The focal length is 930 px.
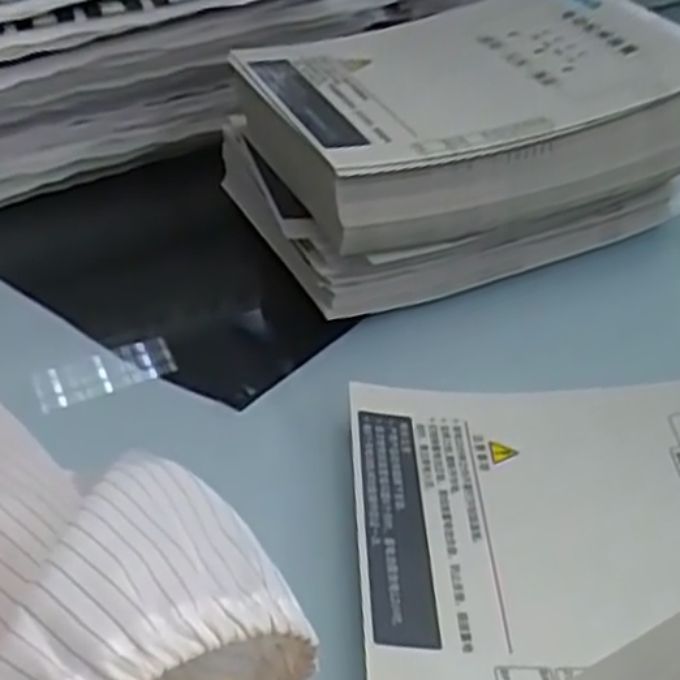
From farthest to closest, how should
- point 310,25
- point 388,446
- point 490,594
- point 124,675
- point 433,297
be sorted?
1. point 310,25
2. point 433,297
3. point 388,446
4. point 490,594
5. point 124,675

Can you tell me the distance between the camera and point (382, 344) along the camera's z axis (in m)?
0.398

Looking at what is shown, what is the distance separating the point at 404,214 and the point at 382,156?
0.076 feet

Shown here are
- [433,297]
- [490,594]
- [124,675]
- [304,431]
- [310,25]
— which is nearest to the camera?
[124,675]

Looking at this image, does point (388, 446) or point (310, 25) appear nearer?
point (388, 446)

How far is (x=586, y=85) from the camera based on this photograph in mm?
403

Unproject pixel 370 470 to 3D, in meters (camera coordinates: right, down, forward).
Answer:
(0.010, 0.044, 0.315)

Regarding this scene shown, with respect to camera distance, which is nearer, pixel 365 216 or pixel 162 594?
pixel 162 594

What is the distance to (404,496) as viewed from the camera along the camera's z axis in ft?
1.006

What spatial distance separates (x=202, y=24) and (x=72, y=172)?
106 mm

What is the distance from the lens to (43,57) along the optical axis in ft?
1.427

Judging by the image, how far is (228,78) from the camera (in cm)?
49.6

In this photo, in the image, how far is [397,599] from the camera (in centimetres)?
27.4

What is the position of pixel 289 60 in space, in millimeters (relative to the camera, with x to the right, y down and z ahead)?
(-23, -129, 436)

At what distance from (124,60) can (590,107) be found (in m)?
0.222

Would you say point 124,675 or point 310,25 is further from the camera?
point 310,25

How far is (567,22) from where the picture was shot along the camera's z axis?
0.449 meters

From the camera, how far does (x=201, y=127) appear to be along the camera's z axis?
0.506 meters

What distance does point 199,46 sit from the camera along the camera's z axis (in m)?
0.468

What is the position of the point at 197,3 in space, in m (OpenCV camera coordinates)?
(-0.070, -0.164, 0.460)

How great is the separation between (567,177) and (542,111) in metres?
0.028

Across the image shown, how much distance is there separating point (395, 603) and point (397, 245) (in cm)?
15.5

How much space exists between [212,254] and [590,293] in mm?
220
